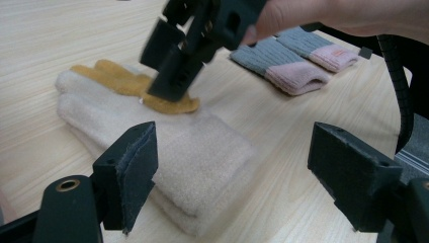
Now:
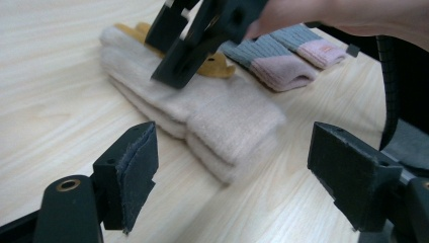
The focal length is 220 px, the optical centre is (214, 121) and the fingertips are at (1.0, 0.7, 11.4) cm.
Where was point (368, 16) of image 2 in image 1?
[370, 15]
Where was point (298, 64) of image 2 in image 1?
[311, 69]
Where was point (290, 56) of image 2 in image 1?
[303, 62]
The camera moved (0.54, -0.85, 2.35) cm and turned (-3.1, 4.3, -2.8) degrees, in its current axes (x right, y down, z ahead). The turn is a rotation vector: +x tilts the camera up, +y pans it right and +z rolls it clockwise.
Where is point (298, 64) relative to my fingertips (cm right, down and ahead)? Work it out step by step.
Same point in image 1: (311, 69)
Lens distortion: small
Without the rotation = (311, 69) rotated by (3.1, -4.3, 2.8) degrees = (296, 62)
Disparity in x = 296 - 298 = -2 px, too small to triangulate
Depth: about 27.9 cm
Right of the camera = (x - centre x) * depth / focal length = (298 - 214) * 27.9 / 220 = 10.7 cm
Down from the camera = (y - centre y) * depth / focal length = (64 - 121) * 27.9 / 220 = -7.2 cm
Offset = (right, down, depth) - fingertips = (10.7, -7.2, 27.9) - (1.0, 0.7, 11.4) = (9.7, -7.9, 16.5) cm
Would the fingertips close on that exact spot? no
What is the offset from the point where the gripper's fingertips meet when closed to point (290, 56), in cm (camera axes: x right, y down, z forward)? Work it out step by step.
Same point in image 1: (303, 62)
Lens distortion: small
Without the rotation = (303, 62) rotated by (3.1, -4.3, 2.8) degrees = (289, 55)
Disparity in x = 289 - 290 = -1 px, too small to triangulate
Depth: about 30.2 cm
Right of the camera = (x - centre x) * depth / focal length = (290 - 214) * 30.2 / 220 = 10.4 cm
Down from the camera = (y - centre y) * depth / focal length = (56 - 121) * 30.2 / 220 = -8.9 cm
Offset = (right, down, depth) - fingertips = (10.4, -8.9, 30.2) - (1.0, 0.7, 11.4) = (9.4, -9.6, 18.8) cm
Would the fingertips close on that exact spot? no
